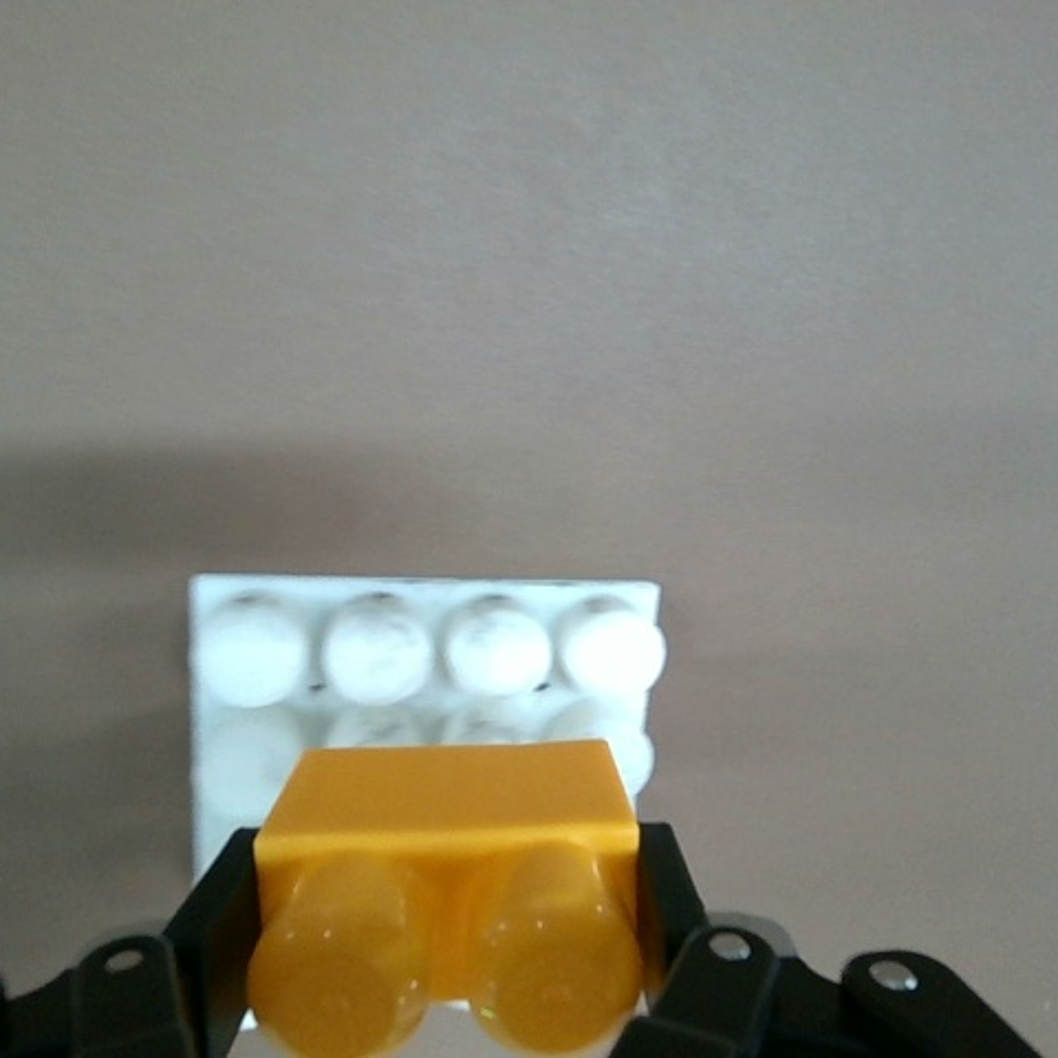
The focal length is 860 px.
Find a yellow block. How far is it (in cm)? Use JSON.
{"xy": [430, 871], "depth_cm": 13.6}
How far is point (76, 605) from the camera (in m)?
0.221
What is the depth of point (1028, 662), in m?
0.278
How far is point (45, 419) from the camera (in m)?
0.210
